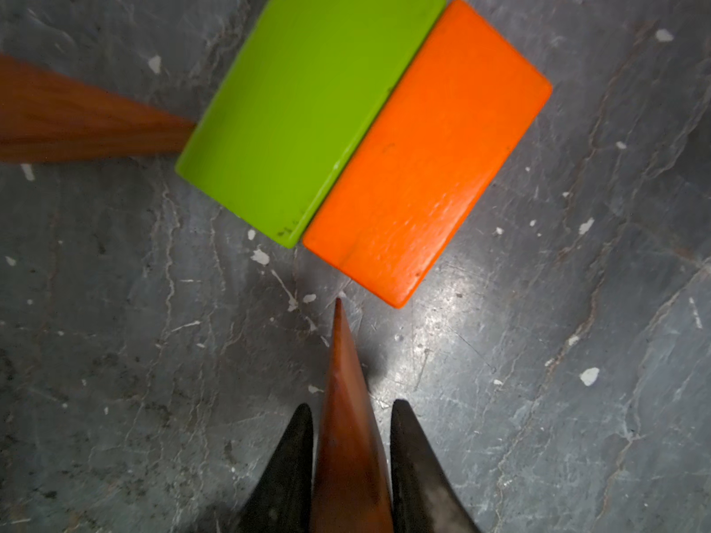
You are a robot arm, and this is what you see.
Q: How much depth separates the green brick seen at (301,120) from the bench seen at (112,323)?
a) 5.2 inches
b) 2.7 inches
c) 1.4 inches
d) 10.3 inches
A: c) 1.4 inches
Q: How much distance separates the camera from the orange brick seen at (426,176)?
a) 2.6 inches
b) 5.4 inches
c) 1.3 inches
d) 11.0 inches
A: a) 2.6 inches
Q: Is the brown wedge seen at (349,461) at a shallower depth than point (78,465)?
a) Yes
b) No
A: a) Yes
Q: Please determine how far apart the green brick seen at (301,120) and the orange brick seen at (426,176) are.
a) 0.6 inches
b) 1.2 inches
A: b) 1.2 inches
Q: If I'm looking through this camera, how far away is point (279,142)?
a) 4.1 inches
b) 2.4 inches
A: b) 2.4 inches
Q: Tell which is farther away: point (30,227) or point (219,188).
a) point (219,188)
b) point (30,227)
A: b) point (30,227)
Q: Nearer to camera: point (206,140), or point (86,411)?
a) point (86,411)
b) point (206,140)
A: b) point (206,140)
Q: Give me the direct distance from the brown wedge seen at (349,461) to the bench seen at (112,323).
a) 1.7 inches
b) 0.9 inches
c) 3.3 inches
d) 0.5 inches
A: c) 3.3 inches
